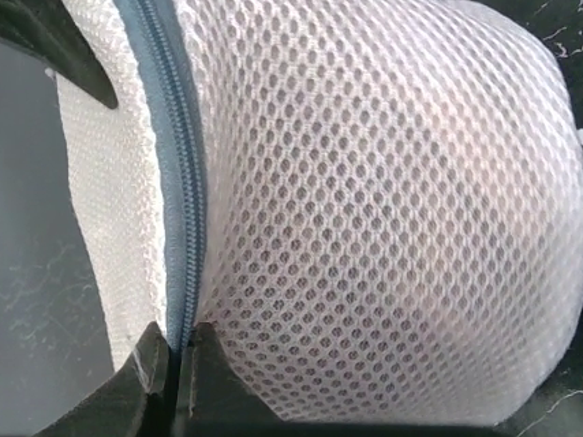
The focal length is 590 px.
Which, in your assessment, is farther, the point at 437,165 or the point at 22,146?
the point at 22,146

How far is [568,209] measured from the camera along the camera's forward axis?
16.7 cm

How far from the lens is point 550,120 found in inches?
6.56

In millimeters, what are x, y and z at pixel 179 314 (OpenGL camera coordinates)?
(-22, -19, -115)

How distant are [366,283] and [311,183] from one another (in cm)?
2.8

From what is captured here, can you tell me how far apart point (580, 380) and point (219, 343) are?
0.581ft

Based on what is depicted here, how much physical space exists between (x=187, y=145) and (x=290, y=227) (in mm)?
33

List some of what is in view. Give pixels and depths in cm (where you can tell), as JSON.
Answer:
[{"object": "zipper band", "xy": [171, 134]}, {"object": "bag", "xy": [369, 189], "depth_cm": 14.3}]

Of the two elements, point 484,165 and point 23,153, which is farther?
point 23,153

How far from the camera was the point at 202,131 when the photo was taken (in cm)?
11.8

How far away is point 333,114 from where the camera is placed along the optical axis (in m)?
0.139

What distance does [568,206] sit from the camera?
167 millimetres

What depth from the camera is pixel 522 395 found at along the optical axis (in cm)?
18.6

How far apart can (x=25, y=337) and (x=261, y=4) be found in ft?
1.558

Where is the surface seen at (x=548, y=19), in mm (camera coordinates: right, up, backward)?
(102, 80, -261)

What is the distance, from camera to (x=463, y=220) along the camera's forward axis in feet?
0.501

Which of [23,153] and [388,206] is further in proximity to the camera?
[23,153]

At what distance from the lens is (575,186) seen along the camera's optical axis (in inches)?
6.62
